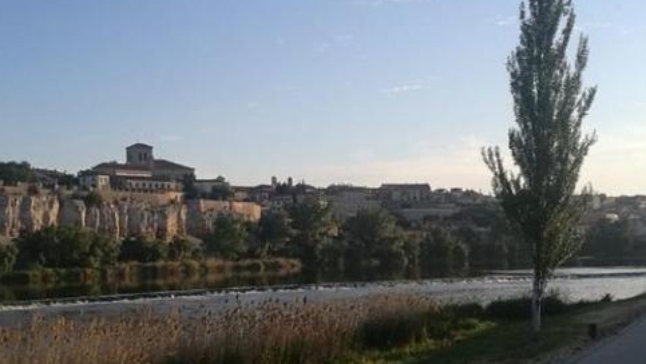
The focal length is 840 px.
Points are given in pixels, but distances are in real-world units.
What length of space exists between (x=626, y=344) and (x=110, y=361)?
12.1 metres

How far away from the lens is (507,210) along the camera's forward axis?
2487cm

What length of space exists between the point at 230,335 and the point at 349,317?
5421 mm

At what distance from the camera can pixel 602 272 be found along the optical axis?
7904 centimetres

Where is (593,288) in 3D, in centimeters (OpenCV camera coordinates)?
(1811, 715, 5622)

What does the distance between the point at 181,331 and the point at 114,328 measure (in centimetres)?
208

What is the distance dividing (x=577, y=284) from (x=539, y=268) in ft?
125

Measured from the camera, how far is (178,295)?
51.6 meters

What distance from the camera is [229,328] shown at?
17.2 metres

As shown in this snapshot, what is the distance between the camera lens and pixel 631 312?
30760 mm

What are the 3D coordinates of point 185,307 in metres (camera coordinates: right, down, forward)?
(-6.37, 5.79, 38.49)

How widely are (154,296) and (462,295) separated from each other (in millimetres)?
18418

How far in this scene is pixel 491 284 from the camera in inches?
2354

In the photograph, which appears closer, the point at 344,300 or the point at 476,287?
the point at 344,300

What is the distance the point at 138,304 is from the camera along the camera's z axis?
42.8 meters

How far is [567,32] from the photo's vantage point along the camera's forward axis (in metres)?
24.3

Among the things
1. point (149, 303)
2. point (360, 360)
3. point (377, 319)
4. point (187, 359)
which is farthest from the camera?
point (149, 303)

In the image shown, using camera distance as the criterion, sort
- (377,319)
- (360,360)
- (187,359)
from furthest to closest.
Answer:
(377,319) → (360,360) → (187,359)

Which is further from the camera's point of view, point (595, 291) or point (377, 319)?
point (595, 291)

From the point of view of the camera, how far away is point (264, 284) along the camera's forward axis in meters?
65.5

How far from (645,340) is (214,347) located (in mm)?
10652

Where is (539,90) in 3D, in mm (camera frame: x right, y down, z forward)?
(6191, -2610, 24119)

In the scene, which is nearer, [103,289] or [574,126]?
[574,126]
